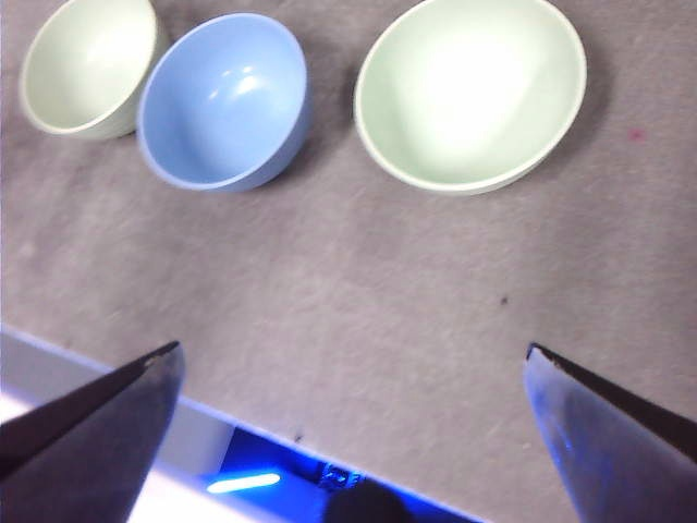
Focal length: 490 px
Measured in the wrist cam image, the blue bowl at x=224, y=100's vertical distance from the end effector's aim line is 4.8 cm up.
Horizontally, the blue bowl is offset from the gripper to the left.
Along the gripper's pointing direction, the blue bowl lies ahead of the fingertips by 31.6 cm.
